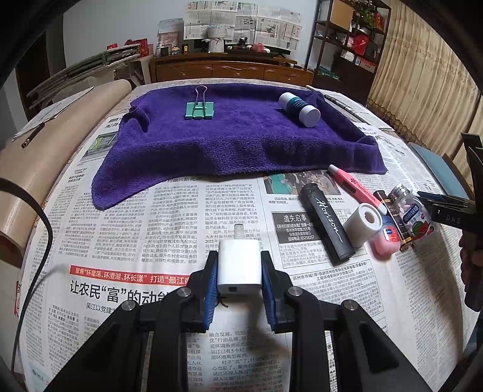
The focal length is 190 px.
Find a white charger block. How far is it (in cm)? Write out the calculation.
Pixel: (239, 265)
Edge pixels: (218, 260), (261, 260)
Size in pixels = 261 − 218 = 43 px
Actual size ≈ 2.4 cm
Depth = focal length × actual size ÷ size in pixels = 190 × 2.4 ÷ 43 = 10.6 cm
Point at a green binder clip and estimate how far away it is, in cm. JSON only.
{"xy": [200, 109], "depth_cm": 24.2}
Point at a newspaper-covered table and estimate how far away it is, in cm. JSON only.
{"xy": [127, 235], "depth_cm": 13.3}
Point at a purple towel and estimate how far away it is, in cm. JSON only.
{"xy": [229, 142], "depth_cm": 16.0}
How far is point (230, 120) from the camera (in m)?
0.248
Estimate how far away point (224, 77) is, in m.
1.616
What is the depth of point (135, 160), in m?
0.148
